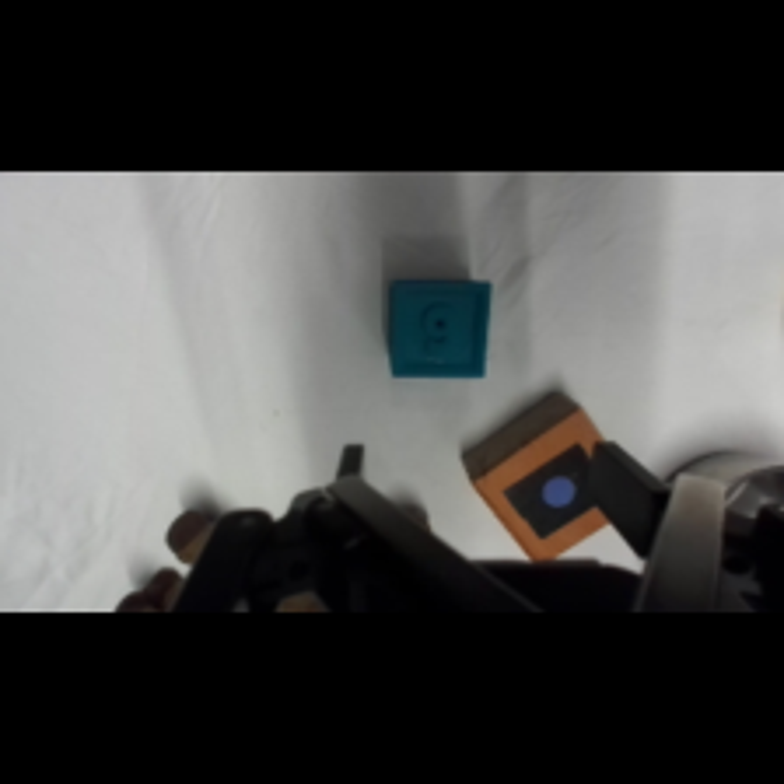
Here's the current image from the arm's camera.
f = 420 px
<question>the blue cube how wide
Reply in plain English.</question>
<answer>I'd estimate 5.7 cm.</answer>
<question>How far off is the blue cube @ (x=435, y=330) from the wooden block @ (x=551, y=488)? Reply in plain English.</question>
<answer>~13.6 cm</answer>
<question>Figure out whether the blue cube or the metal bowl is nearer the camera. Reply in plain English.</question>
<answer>The blue cube is in front.</answer>
